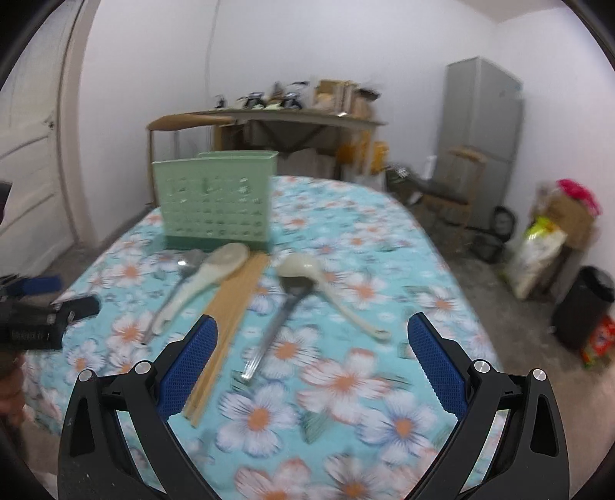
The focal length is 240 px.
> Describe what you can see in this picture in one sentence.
Several kitchen utensils and a green holder sit on a table with a patterned cloth, in a white-walled room with a fridge, chairs and a cluttered table in the background.
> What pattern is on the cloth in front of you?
It has large white, pink and blue flowers on a light blue background.
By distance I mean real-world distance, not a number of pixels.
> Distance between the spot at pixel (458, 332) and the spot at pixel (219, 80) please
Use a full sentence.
distance from the spot at pixel (458, 332) to the spot at pixel (219, 80) is roughly 2764 mm
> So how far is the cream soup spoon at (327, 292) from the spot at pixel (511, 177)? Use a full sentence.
The estimated distance from the spot at pixel (511, 177) to the cream soup spoon at (327, 292) is 2381 mm.
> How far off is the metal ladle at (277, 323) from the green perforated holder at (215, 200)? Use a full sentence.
The green perforated holder at (215, 200) and the metal ladle at (277, 323) sit about 185 mm from each other.
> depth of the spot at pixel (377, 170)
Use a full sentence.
The camera is separated from the spot at pixel (377, 170) by 1865 mm.
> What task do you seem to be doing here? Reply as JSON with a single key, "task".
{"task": "sorting kitchen utensils on a table, probably to put them in a holder"}
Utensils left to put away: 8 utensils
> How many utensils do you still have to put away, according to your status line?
8 utensils
